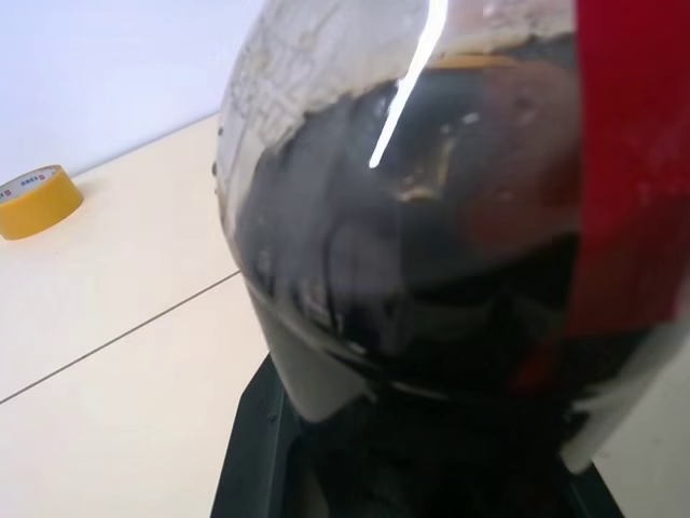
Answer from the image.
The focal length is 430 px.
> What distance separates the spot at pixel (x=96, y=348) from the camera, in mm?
244 mm.
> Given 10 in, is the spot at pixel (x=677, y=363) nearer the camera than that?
Yes.
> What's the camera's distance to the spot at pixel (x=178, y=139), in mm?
524 mm.
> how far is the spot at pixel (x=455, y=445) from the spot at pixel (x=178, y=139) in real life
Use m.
0.545 m.
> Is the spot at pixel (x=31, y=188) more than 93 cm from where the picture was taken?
No.
